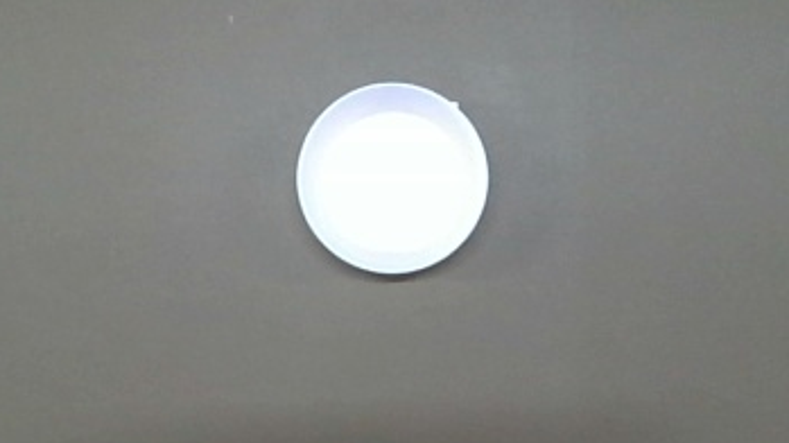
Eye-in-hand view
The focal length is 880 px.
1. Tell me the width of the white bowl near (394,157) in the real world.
About 12.5 centimetres
